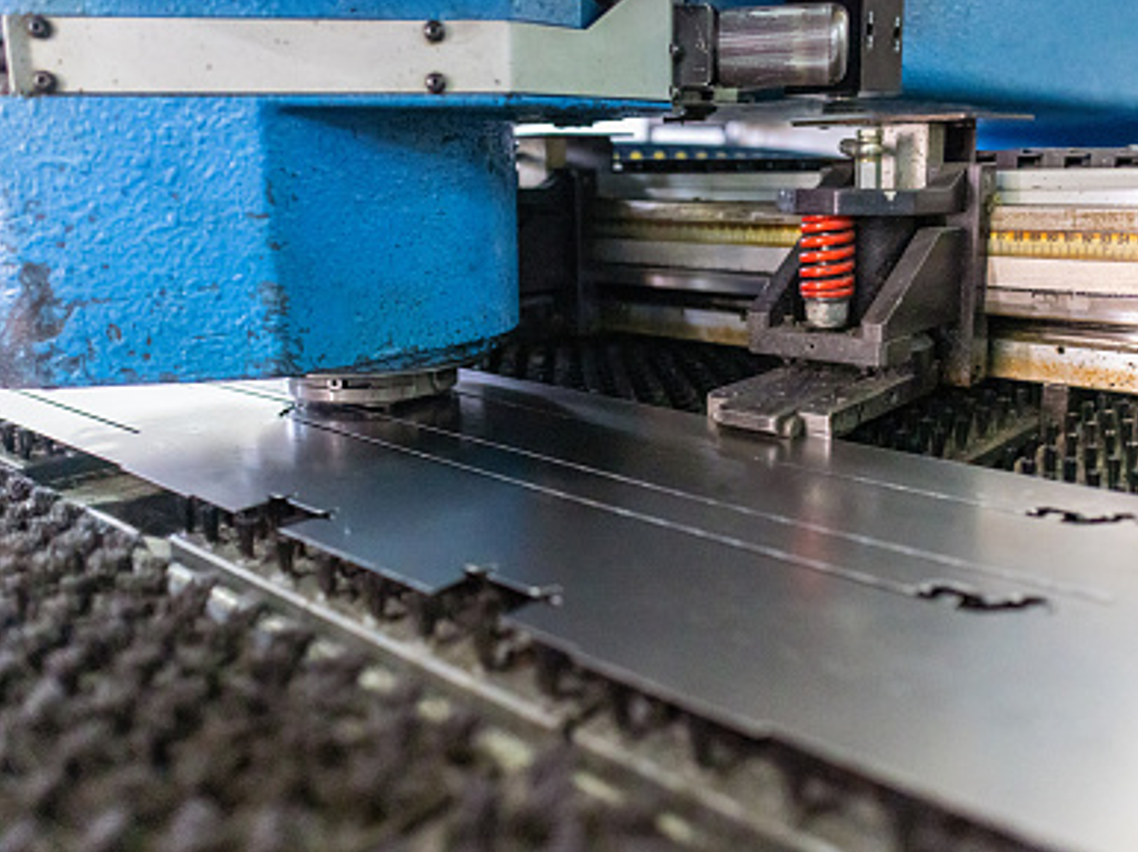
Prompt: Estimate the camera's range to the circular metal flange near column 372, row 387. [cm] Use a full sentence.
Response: The circular metal flange near column 372, row 387 sits 85.7 cm from the camera.

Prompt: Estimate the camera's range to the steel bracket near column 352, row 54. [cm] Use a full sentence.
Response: The steel bracket near column 352, row 54 sits 68.5 cm from the camera.

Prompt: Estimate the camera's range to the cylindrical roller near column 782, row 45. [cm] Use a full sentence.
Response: The cylindrical roller near column 782, row 45 sits 77.6 cm from the camera.

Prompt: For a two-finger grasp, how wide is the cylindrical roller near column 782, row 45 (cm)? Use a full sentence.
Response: To fit around the cylindrical roller near column 782, row 45, the fingers should spread 4.4 cm.

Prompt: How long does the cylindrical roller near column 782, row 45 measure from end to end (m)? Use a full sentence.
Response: The longest side of the cylindrical roller near column 782, row 45 is approximately 0.074 m.

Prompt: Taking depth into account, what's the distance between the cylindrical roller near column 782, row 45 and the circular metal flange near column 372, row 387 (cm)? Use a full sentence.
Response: The cylindrical roller near column 782, row 45 and the circular metal flange near column 372, row 387 sit about 32.4 cm from each other.

